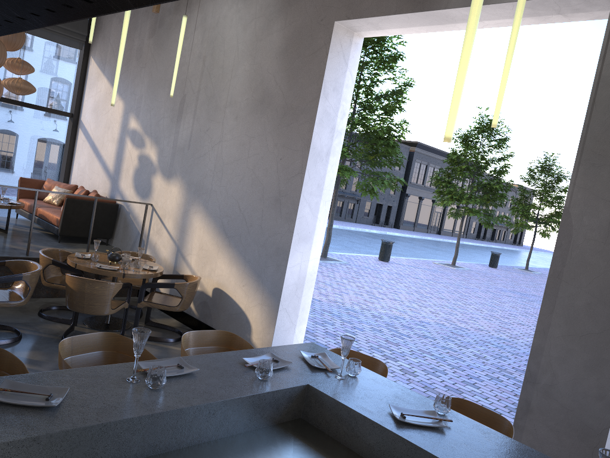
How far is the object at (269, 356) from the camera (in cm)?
281.9
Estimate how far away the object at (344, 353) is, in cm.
285.2
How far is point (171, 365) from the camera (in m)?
2.46
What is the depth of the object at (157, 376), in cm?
228.4
